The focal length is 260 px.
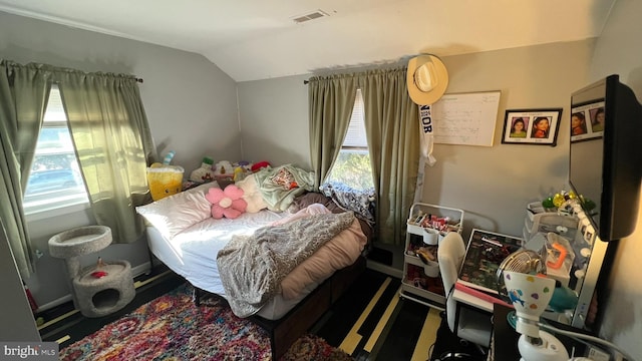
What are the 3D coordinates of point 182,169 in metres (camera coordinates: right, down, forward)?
(-1.47, -0.11, 2.75)

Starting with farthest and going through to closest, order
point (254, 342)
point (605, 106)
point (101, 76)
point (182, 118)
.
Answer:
point (182, 118) > point (101, 76) > point (254, 342) > point (605, 106)

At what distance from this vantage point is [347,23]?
2057 mm

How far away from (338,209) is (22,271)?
2591 mm

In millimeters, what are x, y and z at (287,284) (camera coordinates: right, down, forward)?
(-211, 653, 1637)

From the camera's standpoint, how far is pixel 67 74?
214 centimetres

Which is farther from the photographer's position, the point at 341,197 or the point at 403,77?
the point at 341,197

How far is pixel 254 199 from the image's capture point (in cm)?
293

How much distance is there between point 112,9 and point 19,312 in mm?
2114

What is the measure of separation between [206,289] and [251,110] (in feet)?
7.60

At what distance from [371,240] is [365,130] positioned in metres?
1.08

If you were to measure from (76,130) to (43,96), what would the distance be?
1.04 feet

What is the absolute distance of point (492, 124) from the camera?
203 cm

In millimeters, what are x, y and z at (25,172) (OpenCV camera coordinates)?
(-2308, -59, 2033)

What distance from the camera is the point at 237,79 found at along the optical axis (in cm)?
348

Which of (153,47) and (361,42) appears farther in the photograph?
(153,47)

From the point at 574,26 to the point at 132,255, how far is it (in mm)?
4141

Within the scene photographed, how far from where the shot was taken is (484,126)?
2.05 metres

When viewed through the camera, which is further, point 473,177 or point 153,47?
point 153,47

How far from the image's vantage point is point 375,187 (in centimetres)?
254

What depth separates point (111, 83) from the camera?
7.82 ft

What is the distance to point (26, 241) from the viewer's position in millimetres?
2037

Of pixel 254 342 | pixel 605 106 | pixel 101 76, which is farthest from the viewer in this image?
pixel 101 76
